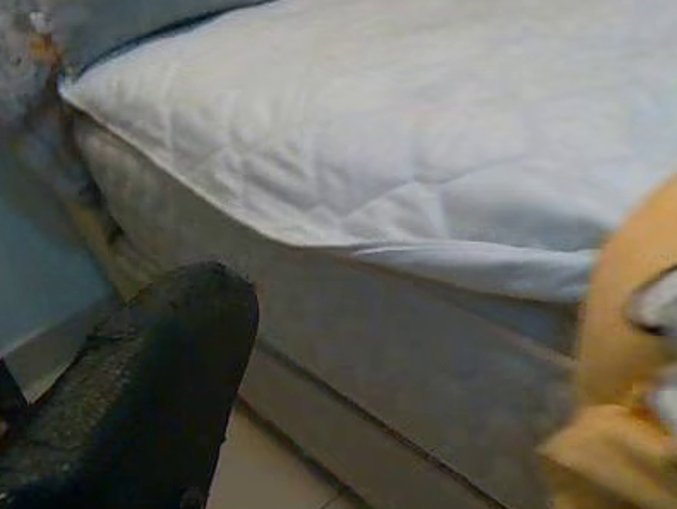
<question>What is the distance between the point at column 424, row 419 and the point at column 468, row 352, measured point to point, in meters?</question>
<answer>0.141m</answer>
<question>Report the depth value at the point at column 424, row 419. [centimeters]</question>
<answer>Depth: 67.3cm.</answer>
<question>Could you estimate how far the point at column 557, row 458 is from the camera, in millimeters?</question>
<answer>Approximately 388mm.</answer>
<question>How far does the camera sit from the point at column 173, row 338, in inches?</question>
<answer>3.1in or so.</answer>
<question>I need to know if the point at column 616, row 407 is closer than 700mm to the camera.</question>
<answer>yes</answer>
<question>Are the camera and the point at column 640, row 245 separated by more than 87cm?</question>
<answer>no</answer>
